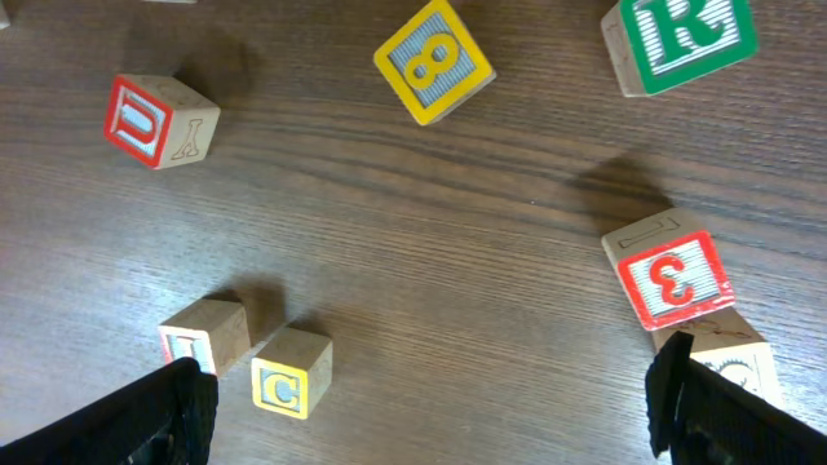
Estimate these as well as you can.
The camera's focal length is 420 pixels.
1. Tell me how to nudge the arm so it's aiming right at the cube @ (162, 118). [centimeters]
Go 10.4 cm left and 4.2 cm up.
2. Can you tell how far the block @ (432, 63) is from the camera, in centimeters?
I'd estimate 14.0 cm.
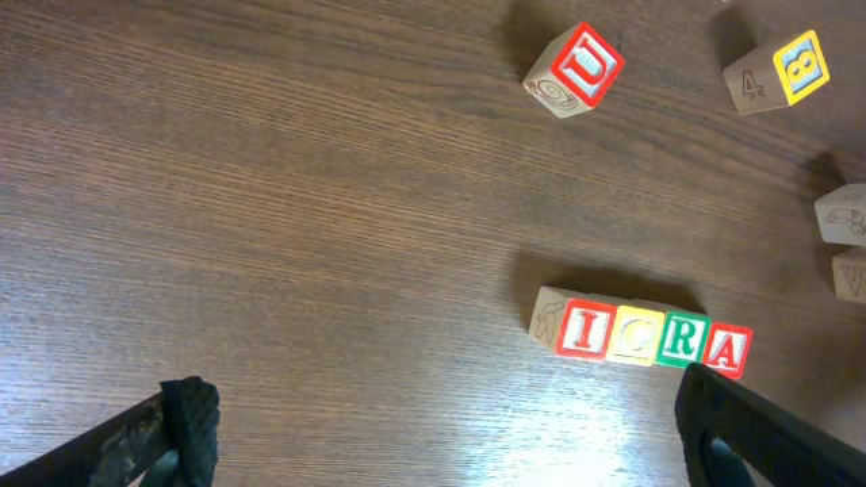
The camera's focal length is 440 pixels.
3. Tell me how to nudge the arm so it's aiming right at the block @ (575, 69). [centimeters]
Go 6.7 cm right and 5.6 cm up.
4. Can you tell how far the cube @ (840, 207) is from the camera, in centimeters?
I'd estimate 27.2 cm.
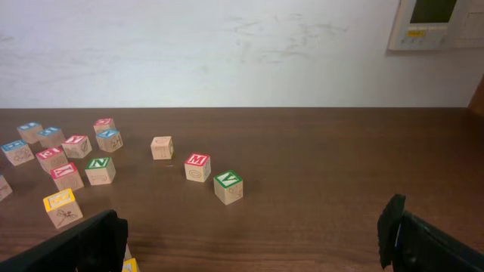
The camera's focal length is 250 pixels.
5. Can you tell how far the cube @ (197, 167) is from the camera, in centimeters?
I'd estimate 36.5 cm.
